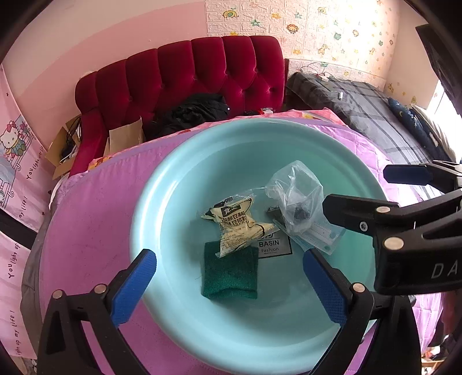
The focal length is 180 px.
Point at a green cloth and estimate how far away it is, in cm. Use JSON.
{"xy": [230, 275], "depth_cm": 19.3}
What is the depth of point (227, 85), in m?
0.847
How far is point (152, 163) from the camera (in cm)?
30.4
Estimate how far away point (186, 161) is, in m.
0.195
